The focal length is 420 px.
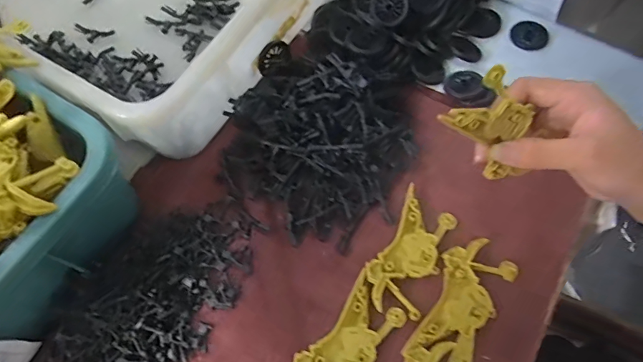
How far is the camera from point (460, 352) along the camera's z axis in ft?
1.02

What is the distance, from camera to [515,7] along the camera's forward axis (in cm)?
45.8

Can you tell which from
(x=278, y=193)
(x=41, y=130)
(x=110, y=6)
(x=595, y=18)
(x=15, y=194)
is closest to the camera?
(x=15, y=194)

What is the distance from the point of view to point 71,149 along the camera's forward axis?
32.4 centimetres

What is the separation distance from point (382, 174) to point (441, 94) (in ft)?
0.37

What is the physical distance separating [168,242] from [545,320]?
308mm

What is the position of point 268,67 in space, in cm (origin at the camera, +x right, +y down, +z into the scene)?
(-5.1, -11.0, 40.9)

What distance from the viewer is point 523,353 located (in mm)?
315

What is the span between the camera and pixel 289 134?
0.38 m

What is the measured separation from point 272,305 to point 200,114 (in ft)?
0.56

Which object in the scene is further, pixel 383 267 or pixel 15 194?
pixel 383 267

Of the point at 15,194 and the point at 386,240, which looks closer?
the point at 15,194

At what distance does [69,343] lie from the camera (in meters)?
0.31

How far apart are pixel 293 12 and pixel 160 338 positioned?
0.33m

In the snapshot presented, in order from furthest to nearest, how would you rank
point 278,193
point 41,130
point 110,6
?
point 110,6 → point 278,193 → point 41,130

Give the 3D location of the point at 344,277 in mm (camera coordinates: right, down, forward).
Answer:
(18, 78, 342)

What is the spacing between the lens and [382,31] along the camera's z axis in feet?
1.32

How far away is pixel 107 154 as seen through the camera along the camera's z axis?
0.29 m

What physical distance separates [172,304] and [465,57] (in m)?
0.35

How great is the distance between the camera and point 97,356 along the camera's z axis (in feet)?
1.00

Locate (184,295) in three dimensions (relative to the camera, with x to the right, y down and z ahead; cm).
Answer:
(-10.7, 9.0, 33.1)

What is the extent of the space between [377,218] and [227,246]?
0.13 m
